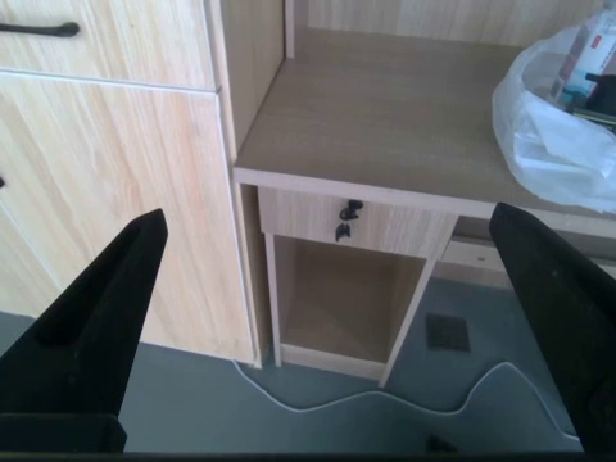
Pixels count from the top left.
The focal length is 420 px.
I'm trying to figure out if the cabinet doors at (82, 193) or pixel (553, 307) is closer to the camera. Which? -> pixel (553, 307)
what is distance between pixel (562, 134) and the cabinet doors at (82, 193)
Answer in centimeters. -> 61.1
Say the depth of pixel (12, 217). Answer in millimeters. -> 662
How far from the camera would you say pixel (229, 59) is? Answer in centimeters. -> 45.0
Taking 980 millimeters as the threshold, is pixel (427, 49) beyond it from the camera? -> No
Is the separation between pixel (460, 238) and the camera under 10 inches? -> No
